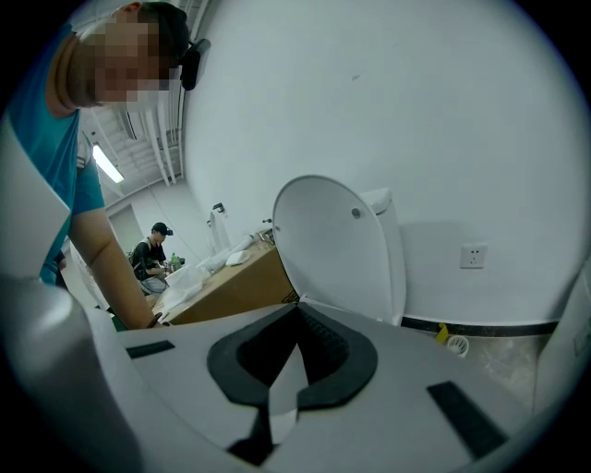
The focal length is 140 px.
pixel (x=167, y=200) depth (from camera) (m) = 2.7
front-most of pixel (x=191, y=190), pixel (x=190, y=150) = pixel (x=190, y=150)
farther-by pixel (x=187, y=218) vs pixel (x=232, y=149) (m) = 2.0
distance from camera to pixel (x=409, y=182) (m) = 0.3
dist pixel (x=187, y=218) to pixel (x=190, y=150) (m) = 1.9
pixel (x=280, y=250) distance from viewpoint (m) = 0.5
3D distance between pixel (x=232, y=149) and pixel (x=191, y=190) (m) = 2.9
